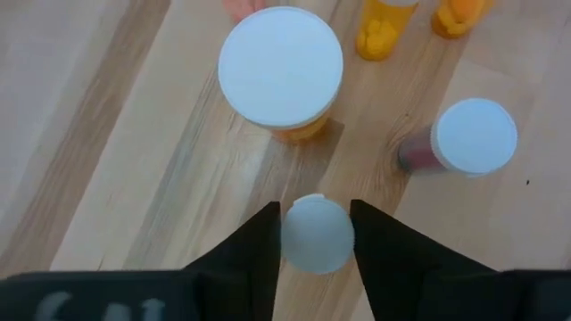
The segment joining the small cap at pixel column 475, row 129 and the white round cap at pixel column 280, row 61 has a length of 2.8 in.
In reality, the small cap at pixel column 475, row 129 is 1.1 in wide.
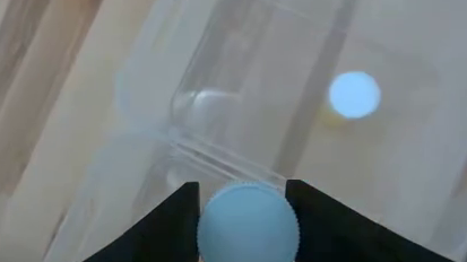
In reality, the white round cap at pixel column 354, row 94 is 1.1 in wide.
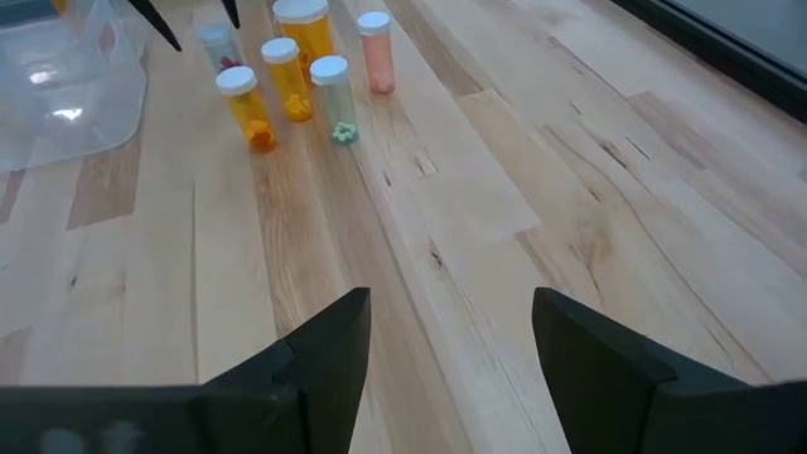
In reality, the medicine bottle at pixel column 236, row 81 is 0.9 in wide.
